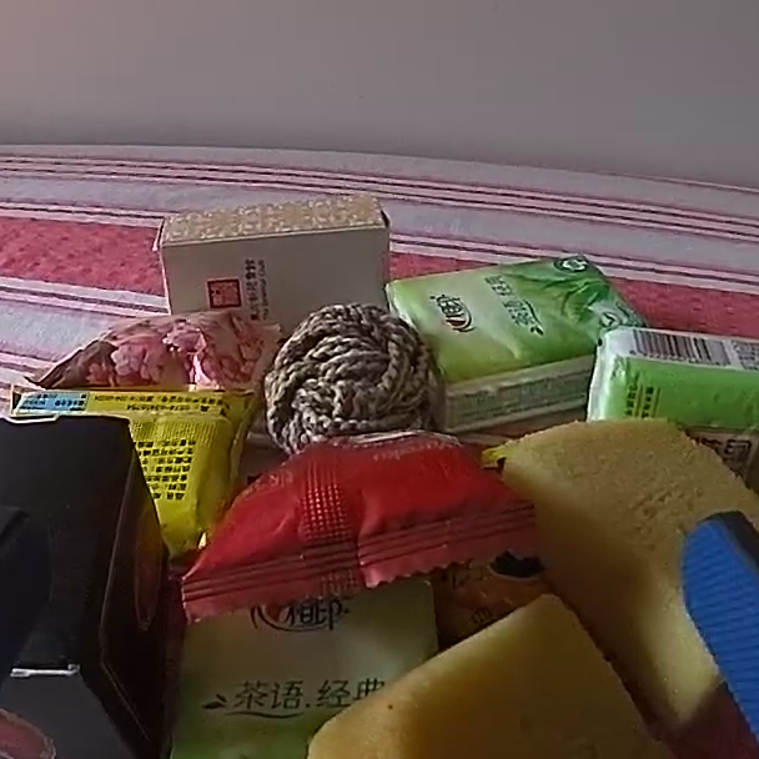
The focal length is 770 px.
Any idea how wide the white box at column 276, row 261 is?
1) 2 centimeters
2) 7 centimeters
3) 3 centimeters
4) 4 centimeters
4
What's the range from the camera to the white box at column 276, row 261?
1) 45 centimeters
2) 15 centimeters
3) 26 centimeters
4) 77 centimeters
3
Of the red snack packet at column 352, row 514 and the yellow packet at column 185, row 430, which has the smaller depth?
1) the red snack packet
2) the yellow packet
1
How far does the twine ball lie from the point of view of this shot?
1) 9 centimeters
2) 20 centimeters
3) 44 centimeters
2
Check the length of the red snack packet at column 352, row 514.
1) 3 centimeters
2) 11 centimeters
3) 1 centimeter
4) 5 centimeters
4
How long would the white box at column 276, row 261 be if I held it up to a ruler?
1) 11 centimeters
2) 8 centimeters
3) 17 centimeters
2
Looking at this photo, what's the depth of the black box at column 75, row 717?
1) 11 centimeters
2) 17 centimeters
1
